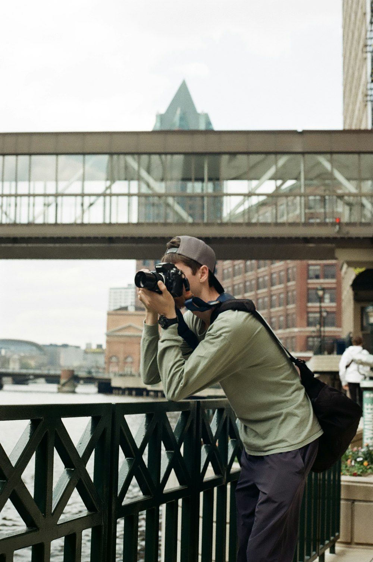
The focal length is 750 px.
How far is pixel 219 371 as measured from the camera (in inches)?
115

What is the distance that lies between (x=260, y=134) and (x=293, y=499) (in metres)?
30.3

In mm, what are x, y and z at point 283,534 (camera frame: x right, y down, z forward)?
(401, 1046, 3076)

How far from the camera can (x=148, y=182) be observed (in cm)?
3272

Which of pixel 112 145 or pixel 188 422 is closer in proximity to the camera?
pixel 188 422

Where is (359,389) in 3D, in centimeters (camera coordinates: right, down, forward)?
(387, 244, 1675)

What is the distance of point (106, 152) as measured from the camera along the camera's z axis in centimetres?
3297

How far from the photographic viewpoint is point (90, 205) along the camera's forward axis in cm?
3244

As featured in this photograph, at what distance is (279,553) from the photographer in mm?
3074

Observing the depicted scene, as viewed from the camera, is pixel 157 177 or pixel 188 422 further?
pixel 157 177

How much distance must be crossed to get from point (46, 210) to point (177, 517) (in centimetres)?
2966

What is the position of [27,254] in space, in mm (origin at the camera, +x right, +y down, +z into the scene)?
(-7333, -1224, 34469)

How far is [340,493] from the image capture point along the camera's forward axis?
20.6 feet

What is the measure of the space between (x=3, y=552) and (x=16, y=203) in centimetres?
3160

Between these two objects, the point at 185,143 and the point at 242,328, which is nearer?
the point at 242,328

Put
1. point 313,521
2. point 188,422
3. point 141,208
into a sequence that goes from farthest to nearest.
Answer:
point 141,208, point 313,521, point 188,422

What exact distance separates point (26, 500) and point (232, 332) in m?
0.98

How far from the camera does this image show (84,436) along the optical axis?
2.95 m

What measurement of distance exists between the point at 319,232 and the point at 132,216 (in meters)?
7.94

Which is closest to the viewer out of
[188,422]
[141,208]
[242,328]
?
[242,328]

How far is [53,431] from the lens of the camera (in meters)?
2.71

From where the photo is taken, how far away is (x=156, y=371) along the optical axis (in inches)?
134

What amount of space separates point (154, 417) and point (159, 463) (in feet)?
0.78
